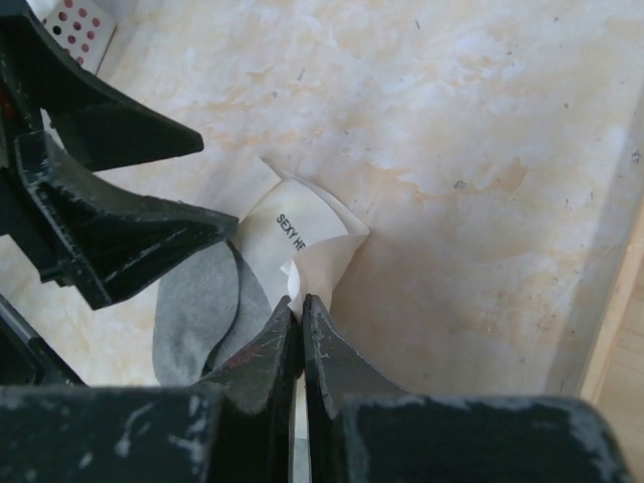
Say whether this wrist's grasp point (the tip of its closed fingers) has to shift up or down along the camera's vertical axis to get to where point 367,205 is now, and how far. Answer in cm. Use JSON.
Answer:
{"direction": "up", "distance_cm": 4.4}

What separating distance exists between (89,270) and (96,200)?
4.3 centimetres

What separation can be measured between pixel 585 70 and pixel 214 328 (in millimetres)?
272

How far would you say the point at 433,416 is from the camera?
0.032 meters

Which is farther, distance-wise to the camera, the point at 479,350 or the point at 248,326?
the point at 248,326

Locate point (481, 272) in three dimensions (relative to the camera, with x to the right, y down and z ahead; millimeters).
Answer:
(88, 17, 240)

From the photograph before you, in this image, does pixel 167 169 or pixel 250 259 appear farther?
pixel 167 169

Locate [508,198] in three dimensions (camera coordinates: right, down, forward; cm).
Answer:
(10.3, -2.4, 24.1)

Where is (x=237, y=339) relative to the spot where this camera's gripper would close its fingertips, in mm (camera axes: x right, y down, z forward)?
(-51, 45, 146)

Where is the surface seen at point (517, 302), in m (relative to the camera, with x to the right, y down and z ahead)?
(0.102, 0.032, 0.228)

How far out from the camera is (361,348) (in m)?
0.264

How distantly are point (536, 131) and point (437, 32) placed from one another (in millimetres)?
96

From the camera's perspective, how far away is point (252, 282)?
12.08 inches

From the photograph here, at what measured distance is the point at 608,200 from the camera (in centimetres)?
21.8

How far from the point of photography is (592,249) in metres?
0.217

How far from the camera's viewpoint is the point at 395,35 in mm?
298

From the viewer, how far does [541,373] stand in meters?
0.217

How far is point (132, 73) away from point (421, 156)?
328 millimetres

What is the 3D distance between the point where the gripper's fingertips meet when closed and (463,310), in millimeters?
126

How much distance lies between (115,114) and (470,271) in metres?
0.216

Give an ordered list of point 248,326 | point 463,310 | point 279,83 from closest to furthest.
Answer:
point 463,310
point 248,326
point 279,83

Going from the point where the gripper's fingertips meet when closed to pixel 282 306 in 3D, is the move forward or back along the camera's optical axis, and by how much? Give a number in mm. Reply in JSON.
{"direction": "back", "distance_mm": 20}

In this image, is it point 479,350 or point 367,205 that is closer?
point 479,350

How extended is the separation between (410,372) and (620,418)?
0.099m

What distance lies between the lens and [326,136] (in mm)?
309

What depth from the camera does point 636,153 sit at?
0.709ft

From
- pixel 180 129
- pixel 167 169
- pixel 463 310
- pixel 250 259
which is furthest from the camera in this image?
pixel 167 169
